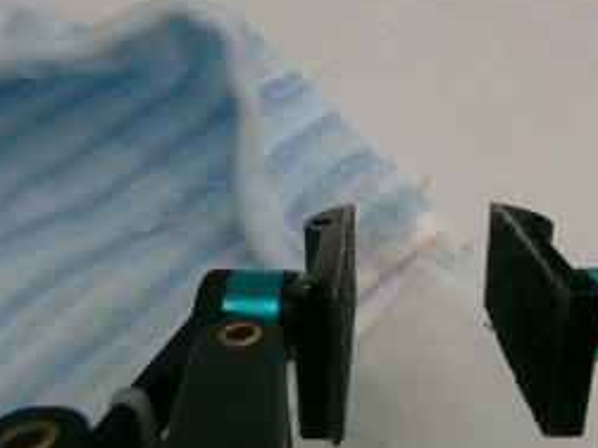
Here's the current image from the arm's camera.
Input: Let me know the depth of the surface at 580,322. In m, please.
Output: 0.068 meters
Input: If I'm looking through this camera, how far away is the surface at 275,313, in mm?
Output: 75 millimeters
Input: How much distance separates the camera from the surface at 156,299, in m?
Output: 0.148 meters
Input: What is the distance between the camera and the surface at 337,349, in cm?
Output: 7.3 centimeters
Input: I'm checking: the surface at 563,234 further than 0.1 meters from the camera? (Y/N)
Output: Y
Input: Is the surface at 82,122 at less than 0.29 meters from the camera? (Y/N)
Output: Y
